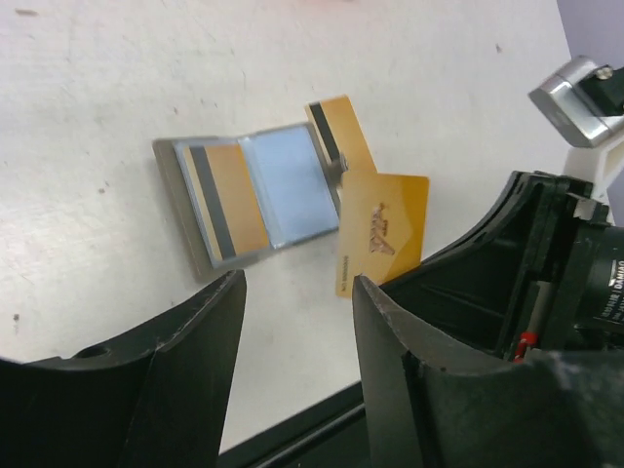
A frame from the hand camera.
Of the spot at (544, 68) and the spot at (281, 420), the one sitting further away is the spot at (544, 68).
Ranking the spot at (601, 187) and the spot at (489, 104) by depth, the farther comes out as the spot at (489, 104).
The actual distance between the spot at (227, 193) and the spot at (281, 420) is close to 19 centimetres.
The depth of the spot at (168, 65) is 30 centimetres.
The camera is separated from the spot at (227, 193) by 29 centimetres.
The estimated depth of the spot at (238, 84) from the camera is 33 centimetres.
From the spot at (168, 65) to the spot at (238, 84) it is 6 centimetres.
